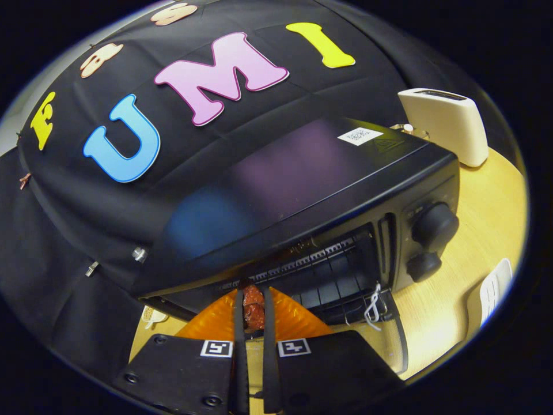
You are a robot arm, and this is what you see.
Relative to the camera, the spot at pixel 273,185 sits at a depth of 14.7 centimetres.
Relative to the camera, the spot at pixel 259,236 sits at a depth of 10.6 centimetres.
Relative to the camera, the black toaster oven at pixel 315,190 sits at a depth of 11.1 centimetres.
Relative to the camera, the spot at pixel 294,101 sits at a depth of 48.8 centimetres.
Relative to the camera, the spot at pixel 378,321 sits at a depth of 15.5 centimetres.
